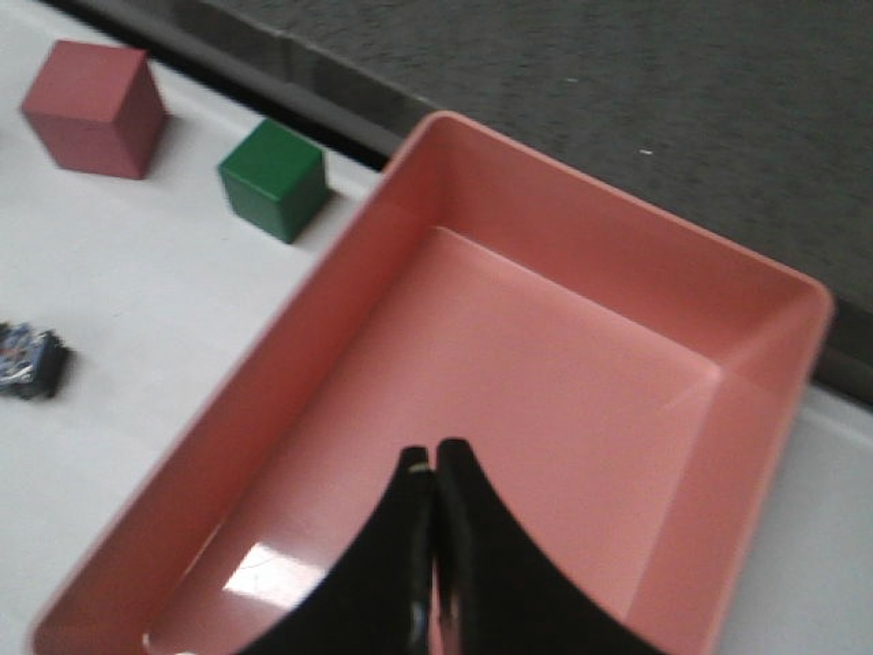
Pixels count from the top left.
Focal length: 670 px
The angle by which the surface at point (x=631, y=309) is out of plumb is 2°.
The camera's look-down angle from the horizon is 64°.
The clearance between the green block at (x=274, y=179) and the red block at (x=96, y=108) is 67 mm.
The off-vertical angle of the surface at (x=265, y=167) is 89°.
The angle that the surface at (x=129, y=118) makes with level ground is 90°.
